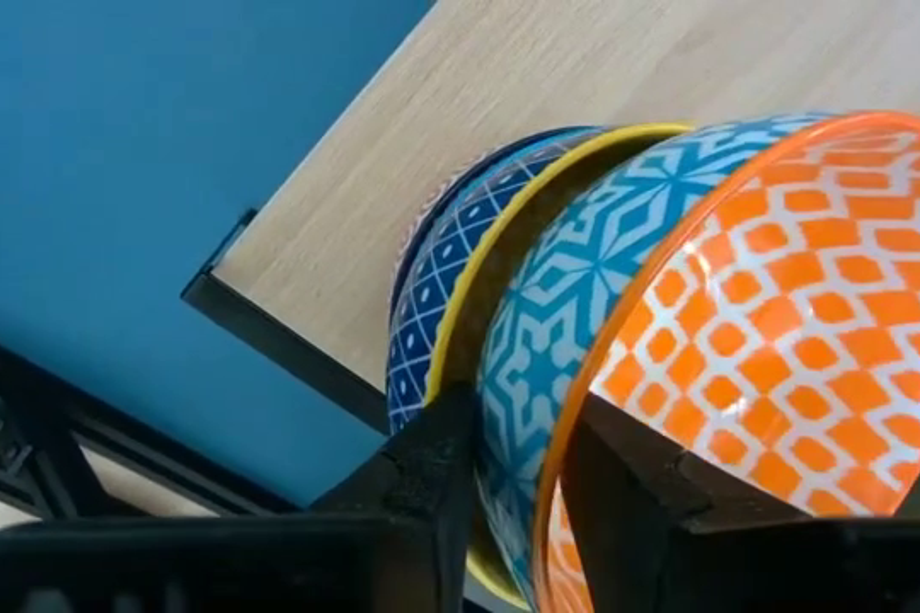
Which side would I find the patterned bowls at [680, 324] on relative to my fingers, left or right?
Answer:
Right.
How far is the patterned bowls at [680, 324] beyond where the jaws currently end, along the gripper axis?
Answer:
4.4 cm.
